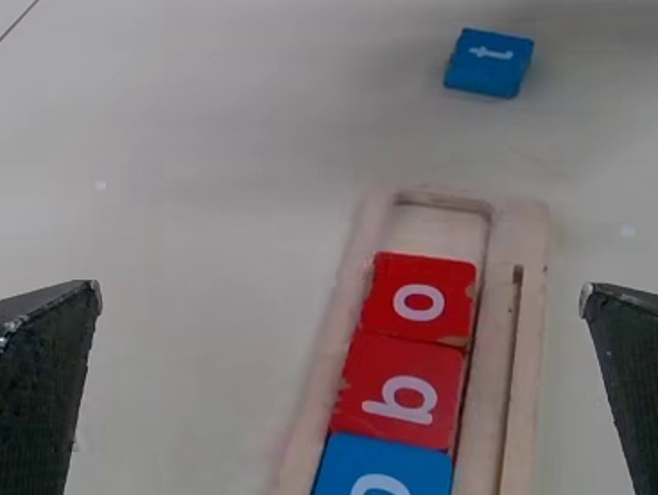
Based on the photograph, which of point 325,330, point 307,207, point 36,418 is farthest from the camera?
point 307,207

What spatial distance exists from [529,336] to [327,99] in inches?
4.94

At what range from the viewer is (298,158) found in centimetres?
25.1

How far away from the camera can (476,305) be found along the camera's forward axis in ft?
0.678

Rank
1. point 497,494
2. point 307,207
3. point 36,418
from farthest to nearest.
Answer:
point 307,207, point 497,494, point 36,418

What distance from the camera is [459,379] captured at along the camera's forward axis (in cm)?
18.4

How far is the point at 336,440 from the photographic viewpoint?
0.564 ft

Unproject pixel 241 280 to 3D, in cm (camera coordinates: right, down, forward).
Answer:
(-2.7, 1.0, 21.2)

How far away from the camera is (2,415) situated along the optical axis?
67 mm

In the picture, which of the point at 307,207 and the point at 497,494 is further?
the point at 307,207

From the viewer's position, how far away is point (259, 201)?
0.774ft

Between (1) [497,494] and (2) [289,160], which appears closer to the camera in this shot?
(1) [497,494]

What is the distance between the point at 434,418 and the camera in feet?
0.576

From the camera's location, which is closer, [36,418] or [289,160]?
[36,418]

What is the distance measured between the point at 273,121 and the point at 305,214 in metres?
0.052

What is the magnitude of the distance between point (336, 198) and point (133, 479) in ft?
0.368

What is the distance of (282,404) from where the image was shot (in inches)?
7.21

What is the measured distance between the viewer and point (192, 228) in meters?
0.227

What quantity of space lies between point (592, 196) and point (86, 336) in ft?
0.614

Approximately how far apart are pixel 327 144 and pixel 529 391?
0.116 metres

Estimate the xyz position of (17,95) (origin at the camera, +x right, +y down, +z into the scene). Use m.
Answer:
(-0.129, -0.063, 0.283)

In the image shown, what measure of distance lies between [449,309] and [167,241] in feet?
0.298

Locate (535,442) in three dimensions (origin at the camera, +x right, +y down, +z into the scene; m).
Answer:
(0.050, 0.048, 0.176)
